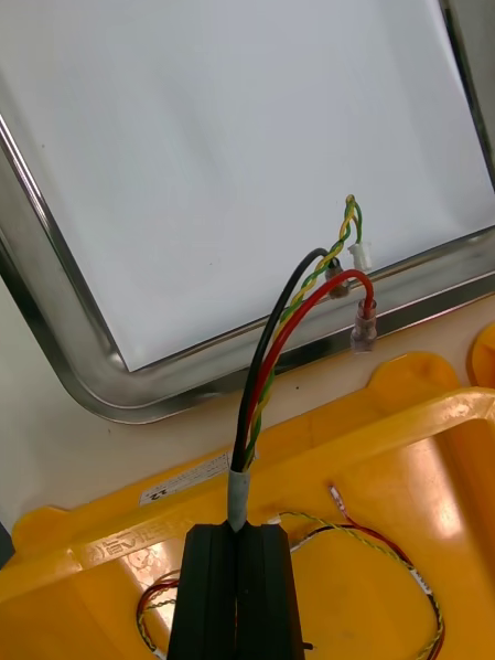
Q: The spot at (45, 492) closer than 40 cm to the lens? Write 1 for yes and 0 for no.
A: 1
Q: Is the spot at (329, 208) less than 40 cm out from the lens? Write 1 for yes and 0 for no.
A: 1
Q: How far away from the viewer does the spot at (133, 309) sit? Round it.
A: Approx. 24 cm.
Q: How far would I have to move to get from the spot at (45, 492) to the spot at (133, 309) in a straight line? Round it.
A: Approx. 14 cm.
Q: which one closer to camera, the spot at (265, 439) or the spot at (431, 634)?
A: The spot at (265, 439).
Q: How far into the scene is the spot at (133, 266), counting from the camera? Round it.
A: Approx. 23 cm.
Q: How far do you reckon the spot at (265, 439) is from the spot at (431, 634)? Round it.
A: Approx. 20 cm.
